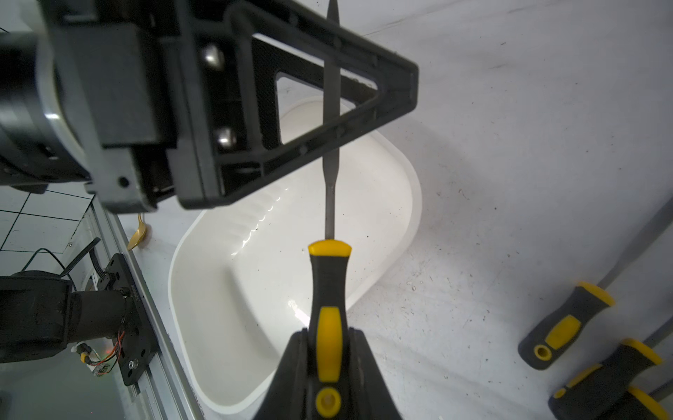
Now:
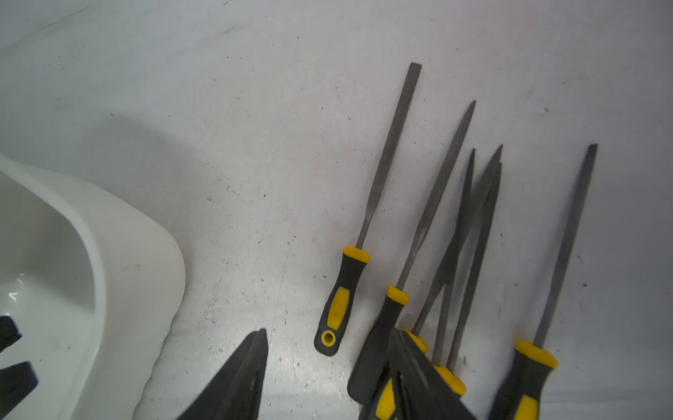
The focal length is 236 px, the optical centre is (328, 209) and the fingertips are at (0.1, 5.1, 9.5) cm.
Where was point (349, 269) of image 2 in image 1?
[586, 304]
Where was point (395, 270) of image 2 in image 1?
[638, 328]
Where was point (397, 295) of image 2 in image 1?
[648, 352]
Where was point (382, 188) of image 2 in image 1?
[648, 246]
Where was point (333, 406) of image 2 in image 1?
[515, 413]
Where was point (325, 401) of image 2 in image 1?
[507, 405]
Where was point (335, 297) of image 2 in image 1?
[561, 321]
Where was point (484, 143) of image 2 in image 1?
out of view
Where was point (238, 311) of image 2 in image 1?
[439, 290]
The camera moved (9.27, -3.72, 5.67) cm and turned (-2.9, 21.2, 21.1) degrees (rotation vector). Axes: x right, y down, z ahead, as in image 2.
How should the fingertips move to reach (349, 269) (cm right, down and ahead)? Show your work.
Match in image 1: (586, 304)
Lens distortion: small
With the camera's turn undone = (586, 304) rotated by (2.9, -21.2, -21.1) degrees = (454, 209)
Shift in x = 454 - 349 = 105 px
Pixels from centre = 454 - 328 = 126 px
Depth = (focal length × move right - pixels from centre × move ahead) / shift = (236 × 9.27 - 126 × 5.67) / 105 = (2187.72 - 714.42) / 105 = 1473.3 / 105 = 14.0 cm
Right of the camera ≈ 1.2 cm
Down from the camera ≈ 3.3 cm
From the fingertips = (right, down, depth) - fingertips = (1.2, 3.3, 14.0) - (0.1, 5.1, 9.5) = (1.1, -1.8, 4.5) cm
Is that point where the fingertips would close? no
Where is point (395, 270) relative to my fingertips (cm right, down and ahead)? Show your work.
Match in image 1: (638, 328)
Lens distortion: small
With the camera's turn undone = (638, 328) rotated by (2.9, -21.2, -21.1) degrees = (483, 211)
Shift in x = 483 - 395 = 88 px
Pixels from centre = 483 - 328 = 155 px
Depth = (focal length × move right - pixels from centre × move ahead) / shift = (236 × 9.27 - 155 × 5.67) / 88 = (2187.72 - 878.85) / 88 = 1308.87 / 88 = 14.9 cm
Right of the camera ≈ 4.2 cm
Down from the camera ≈ 3.6 cm
From the fingertips = (right, down, depth) - fingertips = (4.2, 3.6, 14.9) - (0.1, 5.1, 9.5) = (4.1, -1.5, 5.4) cm
Is that point where the fingertips would close? no
